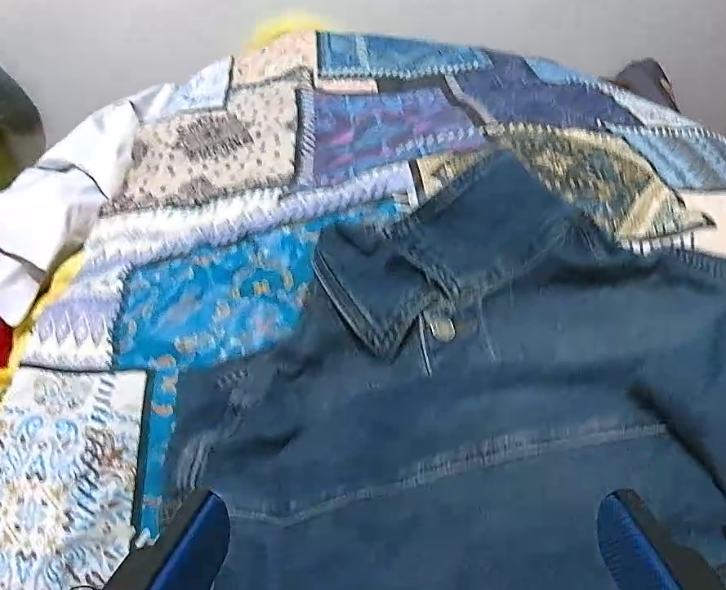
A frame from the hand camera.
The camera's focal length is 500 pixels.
> What's the distance to point <220, 480> from the camera position?
Close to 282 millimetres.
> Depth check: which is nearer the camera, point <75, 194> or point <113, 414>?
Should be point <113, 414>.
> how far between point <220, 480> and point <130, 51>
1497 millimetres or so.
> What's the depth of point <269, 529> in this frame?
Point <269, 529> sits about 256 millimetres away.
> i need the depth for point <70, 55>
Point <70, 55> sits about 1265 millimetres away.
> Quick one: depth of point <130, 51>?
It's 1311 millimetres away.
